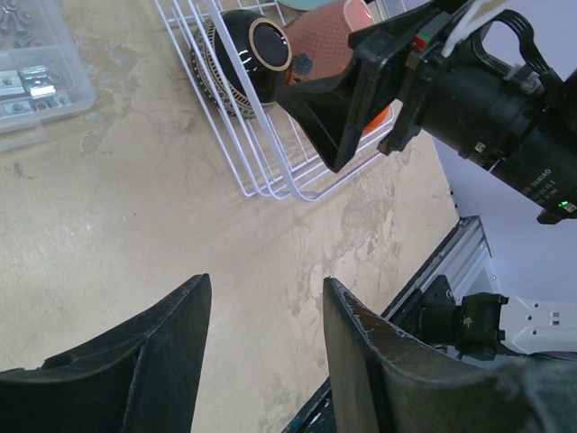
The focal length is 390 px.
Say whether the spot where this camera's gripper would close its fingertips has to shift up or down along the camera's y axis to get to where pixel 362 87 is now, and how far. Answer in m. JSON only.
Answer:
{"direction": "up", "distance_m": 0.094}

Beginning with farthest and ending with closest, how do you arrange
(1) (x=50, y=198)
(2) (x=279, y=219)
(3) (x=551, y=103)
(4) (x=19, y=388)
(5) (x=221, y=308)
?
(2) (x=279, y=219)
(5) (x=221, y=308)
(1) (x=50, y=198)
(3) (x=551, y=103)
(4) (x=19, y=388)

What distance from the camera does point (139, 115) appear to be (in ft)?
1.241

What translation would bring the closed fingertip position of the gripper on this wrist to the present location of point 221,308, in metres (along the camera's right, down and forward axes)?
(-0.063, 0.072, 0.265)

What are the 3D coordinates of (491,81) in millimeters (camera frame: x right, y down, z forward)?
(112, -74, 214)

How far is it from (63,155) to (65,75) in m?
0.067

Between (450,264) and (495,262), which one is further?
(495,262)

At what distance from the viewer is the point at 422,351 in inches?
3.12

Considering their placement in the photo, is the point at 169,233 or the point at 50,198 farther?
the point at 169,233

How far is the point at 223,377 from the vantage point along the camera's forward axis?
0.406 m

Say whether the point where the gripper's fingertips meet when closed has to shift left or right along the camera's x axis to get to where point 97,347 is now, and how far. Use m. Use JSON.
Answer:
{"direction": "left", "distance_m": 0.031}

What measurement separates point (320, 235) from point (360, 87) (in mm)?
327

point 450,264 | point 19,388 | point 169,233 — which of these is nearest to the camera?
point 19,388

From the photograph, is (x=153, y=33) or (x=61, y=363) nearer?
(x=61, y=363)

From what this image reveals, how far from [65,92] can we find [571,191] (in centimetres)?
35.5

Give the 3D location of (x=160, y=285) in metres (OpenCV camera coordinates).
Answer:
(-0.123, 0.067, 0.374)

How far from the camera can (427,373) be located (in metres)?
0.062

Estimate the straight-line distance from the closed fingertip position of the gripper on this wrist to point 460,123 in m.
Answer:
0.155

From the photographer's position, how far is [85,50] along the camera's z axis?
1.155ft

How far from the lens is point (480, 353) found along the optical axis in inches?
20.94

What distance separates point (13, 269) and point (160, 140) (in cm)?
17.1

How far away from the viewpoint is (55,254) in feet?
1.046

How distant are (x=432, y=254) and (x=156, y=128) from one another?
0.523 metres

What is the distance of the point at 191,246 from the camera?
399 millimetres

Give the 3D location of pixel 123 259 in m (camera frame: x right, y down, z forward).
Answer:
(-0.152, 0.039, 0.354)

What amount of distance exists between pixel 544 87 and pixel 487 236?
68.4 centimetres

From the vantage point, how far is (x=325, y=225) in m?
0.528
